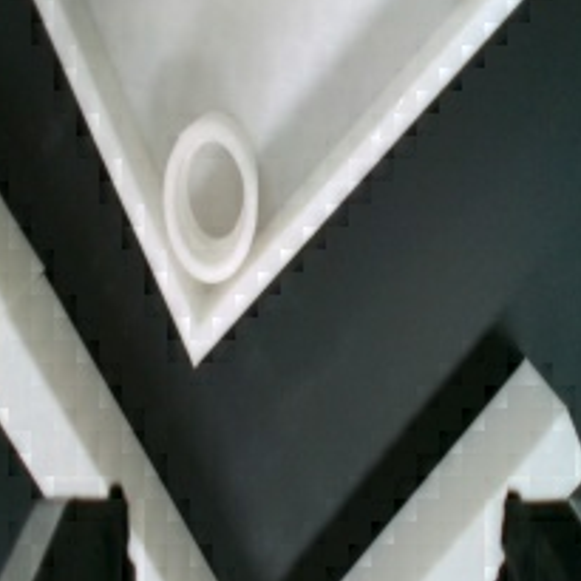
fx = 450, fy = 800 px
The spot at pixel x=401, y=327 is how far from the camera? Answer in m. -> It's about 0.199 m away.
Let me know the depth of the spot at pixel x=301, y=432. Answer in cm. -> I'd estimate 20.4 cm.
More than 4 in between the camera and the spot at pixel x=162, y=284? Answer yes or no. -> Yes
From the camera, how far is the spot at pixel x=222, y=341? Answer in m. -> 0.195 m or so.
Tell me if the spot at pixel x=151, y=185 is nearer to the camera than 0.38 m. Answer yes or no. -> Yes
